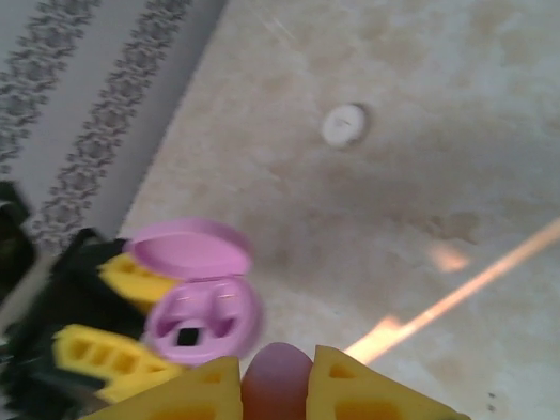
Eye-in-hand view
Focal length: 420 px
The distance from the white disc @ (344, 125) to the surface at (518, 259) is 21.3 centimeters.
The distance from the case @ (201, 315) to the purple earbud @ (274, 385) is 10.7 centimeters.
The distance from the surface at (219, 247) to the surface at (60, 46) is 62.6 centimeters.
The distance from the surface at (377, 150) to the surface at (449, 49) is 12.3 centimeters.
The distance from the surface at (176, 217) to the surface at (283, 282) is 23.2 centimeters.
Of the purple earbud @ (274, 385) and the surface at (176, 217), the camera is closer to the purple earbud @ (274, 385).
